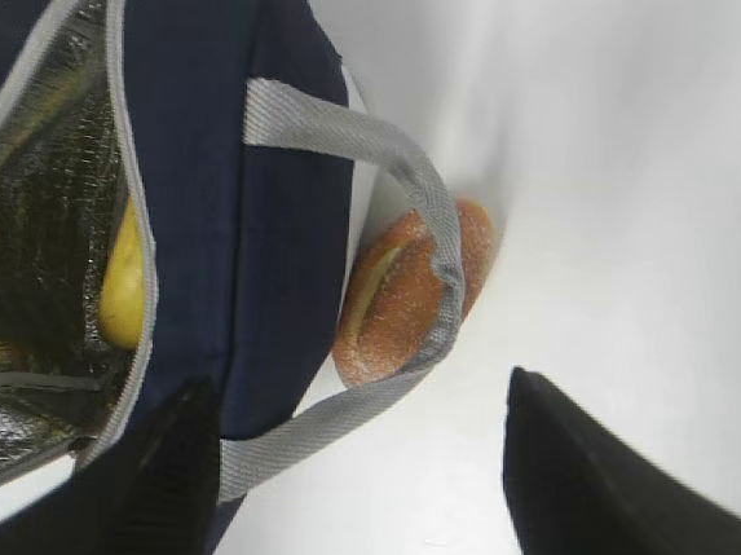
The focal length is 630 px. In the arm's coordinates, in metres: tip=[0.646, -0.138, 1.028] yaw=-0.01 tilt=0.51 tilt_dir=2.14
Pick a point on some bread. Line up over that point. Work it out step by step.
Bread: at (393, 296)
Where the gripper would land: (478, 330)
Error right in the image ≈ -0.032 m
Error up in the image ≈ 0.020 m
Image right, in the arm's axes = (cos(yaw), sin(yaw)) = (cos(-0.01), sin(-0.01)) = (1.000, -0.010)
Image up, in the arm's axes = (-sin(yaw), cos(yaw)) = (0.010, 1.000)
Move = error right · image right + error up · image up = -0.032 · (1.000, -0.010) + 0.020 · (0.010, 1.000) = (-0.032, 0.020) m
Target = tip + move = (0.646, -0.138) + (-0.032, 0.020) = (0.614, -0.118) m
Length of the move = √((-0.032)² + 0.020²) = 0.038 m
Lined up to begin with (within 0.02 m)? 0.038 ≥ 0.02, so no
